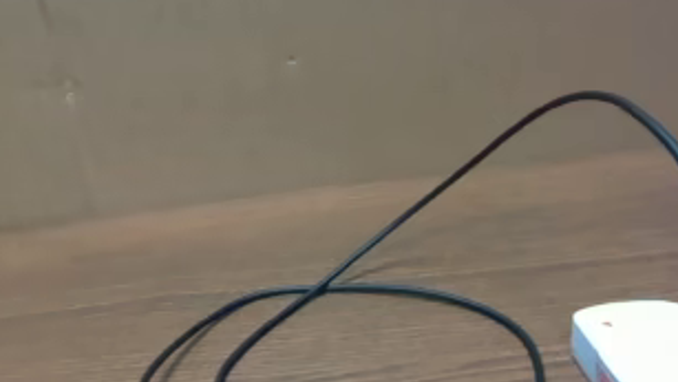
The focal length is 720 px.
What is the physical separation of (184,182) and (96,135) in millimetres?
88

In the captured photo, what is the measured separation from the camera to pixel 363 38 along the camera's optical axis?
597mm

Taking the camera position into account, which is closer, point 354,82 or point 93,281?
point 93,281

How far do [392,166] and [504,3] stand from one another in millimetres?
156

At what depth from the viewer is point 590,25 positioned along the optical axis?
24.07 inches

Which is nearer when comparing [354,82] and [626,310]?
[626,310]

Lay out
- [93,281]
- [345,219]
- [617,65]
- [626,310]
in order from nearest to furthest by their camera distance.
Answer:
[626,310] → [93,281] → [345,219] → [617,65]

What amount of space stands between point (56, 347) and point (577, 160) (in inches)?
17.46

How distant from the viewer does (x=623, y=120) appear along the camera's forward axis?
64.4 cm

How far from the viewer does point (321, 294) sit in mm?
479

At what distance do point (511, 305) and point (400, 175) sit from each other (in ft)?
0.701

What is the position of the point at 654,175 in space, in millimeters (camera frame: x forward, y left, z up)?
(598, -235, 11)

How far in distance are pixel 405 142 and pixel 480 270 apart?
172 millimetres

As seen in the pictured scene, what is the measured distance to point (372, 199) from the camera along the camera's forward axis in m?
0.606

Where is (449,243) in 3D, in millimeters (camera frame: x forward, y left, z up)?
(528, -75, -38)

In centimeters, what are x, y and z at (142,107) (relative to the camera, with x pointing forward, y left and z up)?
(59.9, 16.8, 7.2)

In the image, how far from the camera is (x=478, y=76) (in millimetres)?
617

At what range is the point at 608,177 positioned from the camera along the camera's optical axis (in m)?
0.603

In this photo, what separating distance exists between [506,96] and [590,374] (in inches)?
11.85

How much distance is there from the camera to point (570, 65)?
2.042 feet

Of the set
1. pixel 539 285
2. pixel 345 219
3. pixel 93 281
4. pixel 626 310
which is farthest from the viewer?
pixel 345 219

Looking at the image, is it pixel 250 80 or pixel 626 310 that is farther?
pixel 250 80

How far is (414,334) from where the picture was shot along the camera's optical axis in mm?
433
